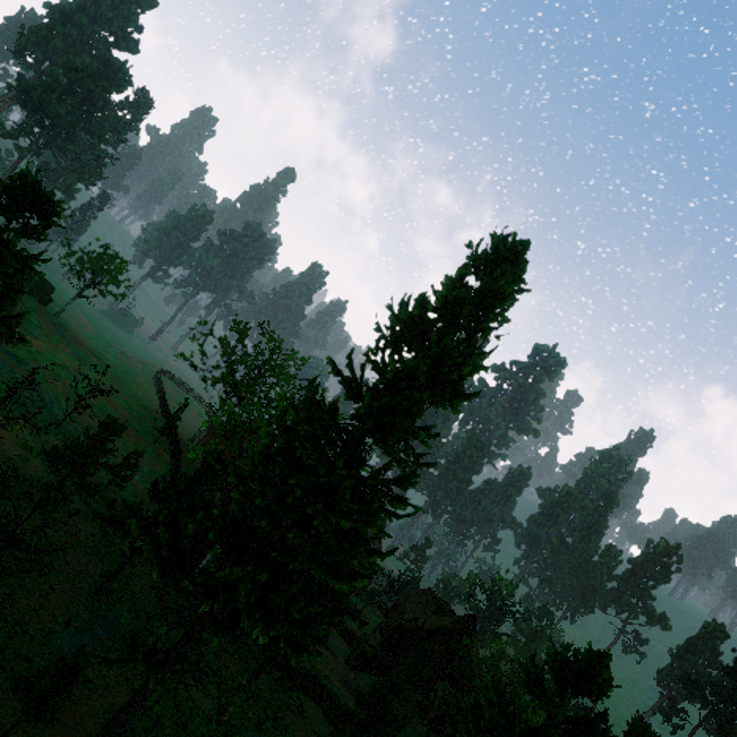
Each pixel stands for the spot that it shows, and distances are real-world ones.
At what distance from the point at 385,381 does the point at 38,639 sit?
1747 cm

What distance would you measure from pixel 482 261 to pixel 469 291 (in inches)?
59.9

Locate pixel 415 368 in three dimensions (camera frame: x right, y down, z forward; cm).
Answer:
(164, 4, 1701)

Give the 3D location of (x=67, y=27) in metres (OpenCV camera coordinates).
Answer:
(-44.02, -49.76, 77.59)

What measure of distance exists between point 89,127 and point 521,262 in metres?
80.9

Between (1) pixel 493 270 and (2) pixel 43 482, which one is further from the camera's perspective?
(2) pixel 43 482

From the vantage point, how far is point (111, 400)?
168 feet

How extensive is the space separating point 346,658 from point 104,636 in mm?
22005

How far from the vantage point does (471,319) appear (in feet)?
64.3

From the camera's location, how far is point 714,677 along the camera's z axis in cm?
7105

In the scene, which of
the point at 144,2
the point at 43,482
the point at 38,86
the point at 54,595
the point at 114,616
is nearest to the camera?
the point at 54,595

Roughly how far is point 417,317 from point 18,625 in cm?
1975

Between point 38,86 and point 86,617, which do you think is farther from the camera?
point 38,86

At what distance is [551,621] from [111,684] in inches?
2713

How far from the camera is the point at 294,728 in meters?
26.5

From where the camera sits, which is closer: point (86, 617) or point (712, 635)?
point (86, 617)

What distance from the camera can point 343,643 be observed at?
139 feet

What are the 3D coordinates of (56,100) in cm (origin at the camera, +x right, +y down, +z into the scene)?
(-4353, -3730, 7358)

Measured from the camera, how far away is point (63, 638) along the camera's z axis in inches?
826

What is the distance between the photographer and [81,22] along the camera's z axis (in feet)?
259

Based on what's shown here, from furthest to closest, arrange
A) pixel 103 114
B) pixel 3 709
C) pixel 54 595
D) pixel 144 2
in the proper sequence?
pixel 144 2, pixel 103 114, pixel 54 595, pixel 3 709

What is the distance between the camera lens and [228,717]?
75.1 feet

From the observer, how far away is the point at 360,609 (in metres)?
50.7
